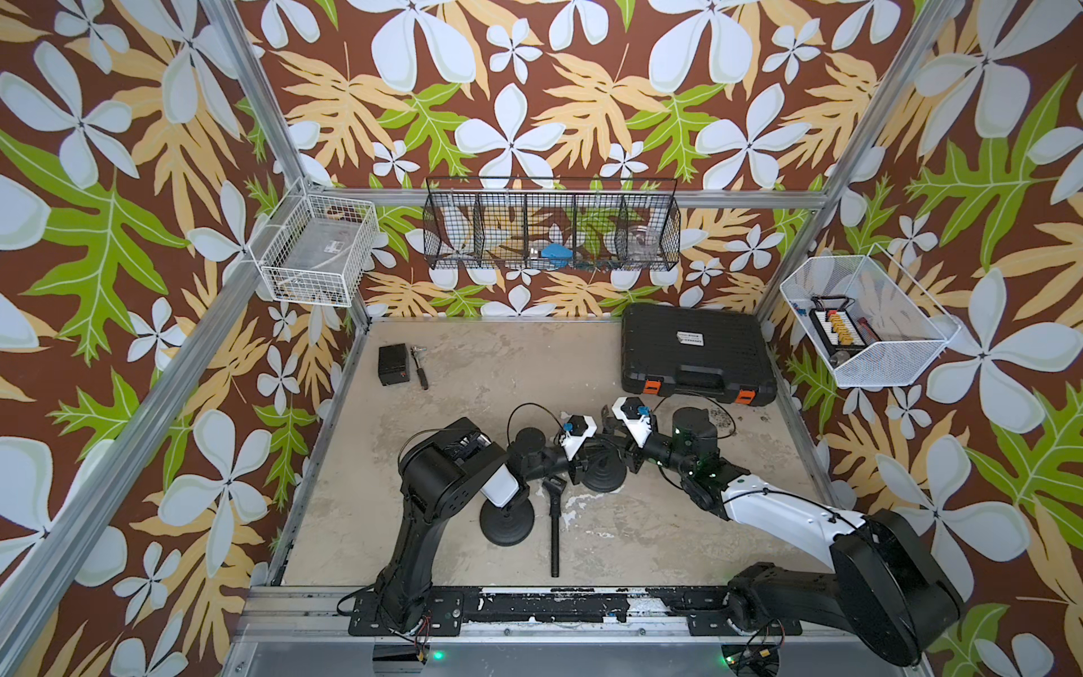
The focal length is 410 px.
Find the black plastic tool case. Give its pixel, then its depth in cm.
(689, 348), 107.6 cm
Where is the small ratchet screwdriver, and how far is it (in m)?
(415, 351), 1.135 m
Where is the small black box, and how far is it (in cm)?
(393, 365), 107.7 cm
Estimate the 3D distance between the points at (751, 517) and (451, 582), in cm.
55.4
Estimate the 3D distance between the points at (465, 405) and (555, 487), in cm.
31.7
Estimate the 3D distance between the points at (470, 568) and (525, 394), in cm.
42.4
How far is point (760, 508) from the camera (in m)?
0.56
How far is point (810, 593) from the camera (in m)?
0.54
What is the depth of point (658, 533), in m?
0.85
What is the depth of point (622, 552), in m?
0.83
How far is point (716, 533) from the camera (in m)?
0.85
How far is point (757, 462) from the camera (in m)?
0.95
